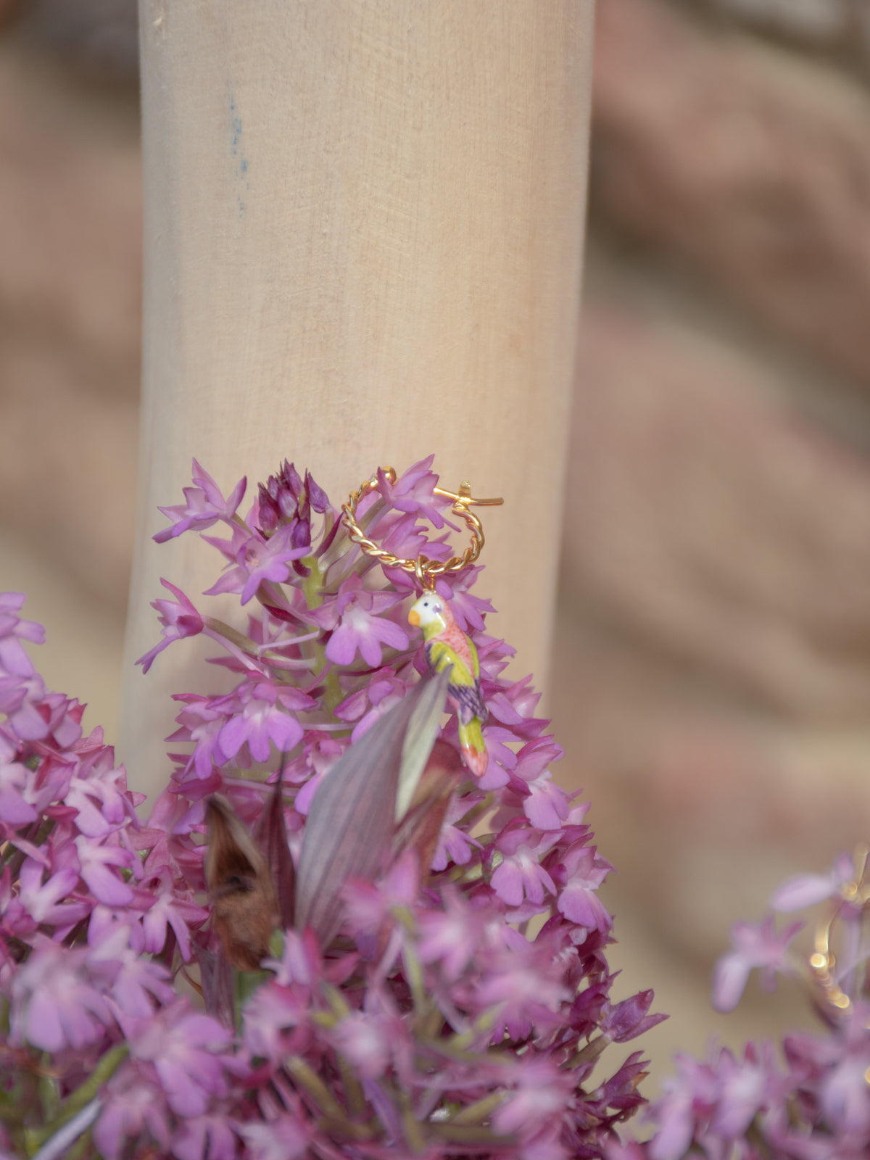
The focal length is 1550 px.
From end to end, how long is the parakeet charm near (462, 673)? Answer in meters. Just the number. 0.018
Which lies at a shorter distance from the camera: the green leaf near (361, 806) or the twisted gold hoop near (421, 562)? green leaf
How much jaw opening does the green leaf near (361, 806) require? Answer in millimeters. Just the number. 7
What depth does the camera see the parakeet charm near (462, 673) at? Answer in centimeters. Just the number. 14.9
